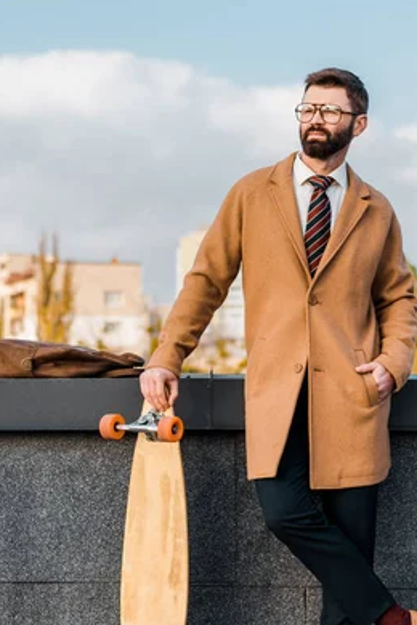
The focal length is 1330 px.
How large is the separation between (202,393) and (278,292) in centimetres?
57

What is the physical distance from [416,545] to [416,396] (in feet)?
1.89

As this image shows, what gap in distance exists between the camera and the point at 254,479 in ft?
14.5

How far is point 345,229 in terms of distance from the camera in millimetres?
4411

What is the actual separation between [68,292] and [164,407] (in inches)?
2479

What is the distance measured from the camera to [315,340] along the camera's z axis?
4314mm

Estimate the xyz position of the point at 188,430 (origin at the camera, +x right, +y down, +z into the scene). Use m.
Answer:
(-0.07, 0.43, 4.81)

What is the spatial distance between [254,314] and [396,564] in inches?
46.0

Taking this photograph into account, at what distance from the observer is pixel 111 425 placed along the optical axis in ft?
14.3

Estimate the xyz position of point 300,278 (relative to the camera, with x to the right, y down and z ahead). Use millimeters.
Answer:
(303, -114, 4373)

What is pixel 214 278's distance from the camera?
4.54m

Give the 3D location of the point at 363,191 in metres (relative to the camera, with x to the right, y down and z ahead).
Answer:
(0.53, -0.41, 4.51)

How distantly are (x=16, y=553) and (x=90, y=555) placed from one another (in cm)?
27

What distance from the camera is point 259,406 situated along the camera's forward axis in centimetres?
434

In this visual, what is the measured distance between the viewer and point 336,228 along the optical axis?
14.5 feet

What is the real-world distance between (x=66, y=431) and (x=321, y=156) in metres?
1.37

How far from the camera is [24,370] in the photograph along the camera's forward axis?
476 cm

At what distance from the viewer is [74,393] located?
4.77 m
